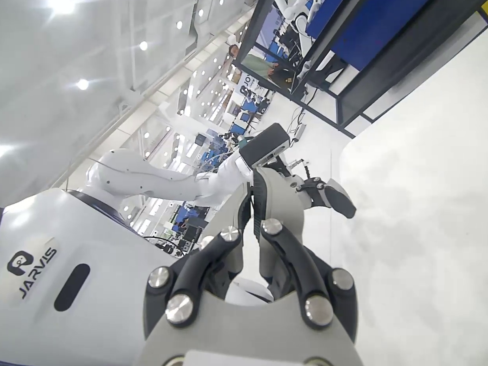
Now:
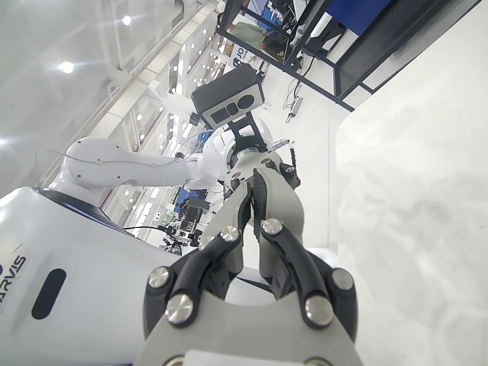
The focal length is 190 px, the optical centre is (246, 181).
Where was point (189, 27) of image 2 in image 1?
[201, 55]
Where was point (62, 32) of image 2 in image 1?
[82, 52]
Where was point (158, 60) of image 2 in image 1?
[170, 84]
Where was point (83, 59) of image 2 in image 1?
[98, 77]
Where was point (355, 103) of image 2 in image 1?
[356, 131]
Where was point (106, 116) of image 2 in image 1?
[115, 132]
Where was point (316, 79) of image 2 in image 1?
[320, 108]
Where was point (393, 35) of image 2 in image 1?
[391, 72]
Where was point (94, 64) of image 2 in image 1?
[110, 84]
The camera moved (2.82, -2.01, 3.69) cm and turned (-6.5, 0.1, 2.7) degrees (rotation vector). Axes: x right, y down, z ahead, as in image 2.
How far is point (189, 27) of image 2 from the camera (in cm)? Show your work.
Same point in image 1: (201, 55)
Lens distortion: too large to triangulate
Depth ≈ 498.4 cm
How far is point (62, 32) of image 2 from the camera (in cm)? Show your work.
Same point in image 1: (82, 52)
Lens distortion: too large to triangulate
Depth ≈ 271.2 cm
